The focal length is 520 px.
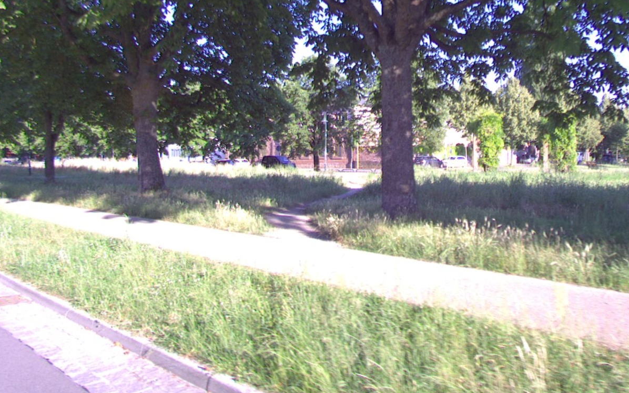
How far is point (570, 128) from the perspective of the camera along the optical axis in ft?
95.7

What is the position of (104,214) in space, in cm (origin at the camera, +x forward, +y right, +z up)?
(1116, -417, -32)

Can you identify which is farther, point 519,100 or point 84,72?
point 519,100

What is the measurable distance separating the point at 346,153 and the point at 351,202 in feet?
176

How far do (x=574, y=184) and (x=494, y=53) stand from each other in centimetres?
405

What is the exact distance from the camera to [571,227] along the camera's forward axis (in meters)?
6.78

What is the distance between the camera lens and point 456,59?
12.2 m

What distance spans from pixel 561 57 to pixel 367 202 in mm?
5841

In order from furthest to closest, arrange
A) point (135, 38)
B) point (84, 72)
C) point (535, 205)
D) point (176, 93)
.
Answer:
point (84, 72), point (176, 93), point (135, 38), point (535, 205)

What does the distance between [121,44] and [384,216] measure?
15157 mm

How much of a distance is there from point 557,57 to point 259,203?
7563 mm

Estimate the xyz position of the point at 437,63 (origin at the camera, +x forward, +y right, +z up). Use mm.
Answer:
(13811, 3342, 3513)

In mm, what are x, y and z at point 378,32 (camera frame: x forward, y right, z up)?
(9776, 1220, 3043)

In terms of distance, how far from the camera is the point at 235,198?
41.0 ft

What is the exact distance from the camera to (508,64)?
1409 centimetres

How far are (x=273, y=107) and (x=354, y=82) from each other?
5235 mm

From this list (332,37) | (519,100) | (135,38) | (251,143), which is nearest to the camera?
(332,37)

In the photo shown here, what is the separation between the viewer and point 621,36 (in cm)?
916

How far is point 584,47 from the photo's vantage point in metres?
10.7

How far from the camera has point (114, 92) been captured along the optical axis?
19.8 metres

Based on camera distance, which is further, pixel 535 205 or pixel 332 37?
pixel 332 37

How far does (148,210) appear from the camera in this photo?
38.6ft

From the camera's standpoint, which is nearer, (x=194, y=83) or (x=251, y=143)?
(x=194, y=83)
